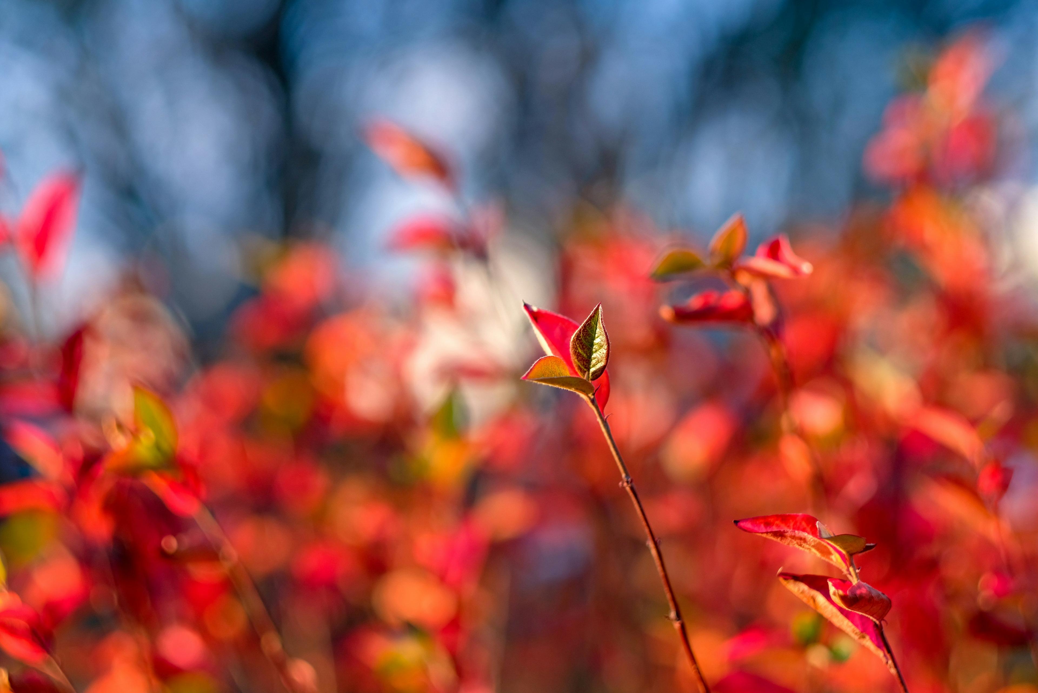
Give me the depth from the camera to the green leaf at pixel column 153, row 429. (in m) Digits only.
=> 0.315
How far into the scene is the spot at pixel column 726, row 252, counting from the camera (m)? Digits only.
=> 0.293
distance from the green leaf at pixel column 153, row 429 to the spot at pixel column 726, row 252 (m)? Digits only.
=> 0.203
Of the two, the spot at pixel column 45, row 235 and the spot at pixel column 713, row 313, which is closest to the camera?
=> spot at pixel column 713, row 313
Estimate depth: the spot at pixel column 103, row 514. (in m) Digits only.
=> 0.349
